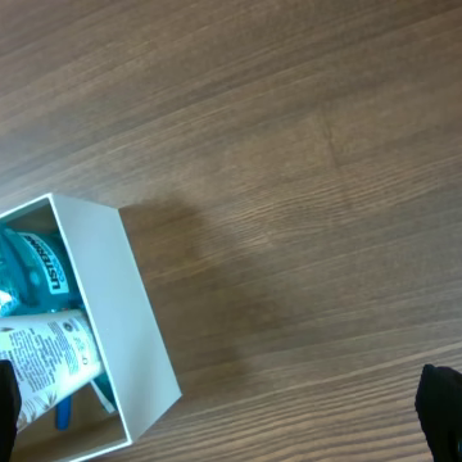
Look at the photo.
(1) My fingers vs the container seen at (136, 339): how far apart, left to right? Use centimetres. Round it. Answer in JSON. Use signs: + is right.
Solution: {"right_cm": -7}
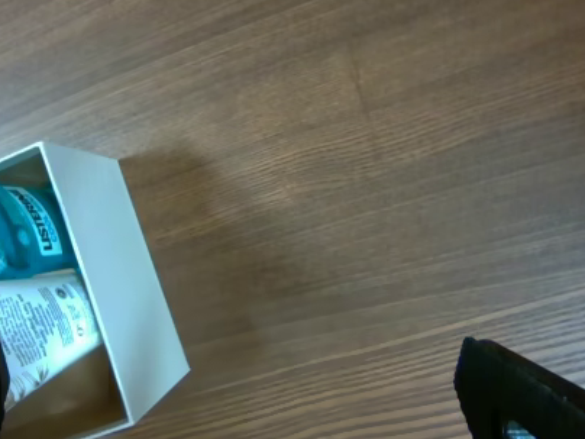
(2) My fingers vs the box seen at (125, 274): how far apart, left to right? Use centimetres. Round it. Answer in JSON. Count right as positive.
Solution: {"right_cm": -9}
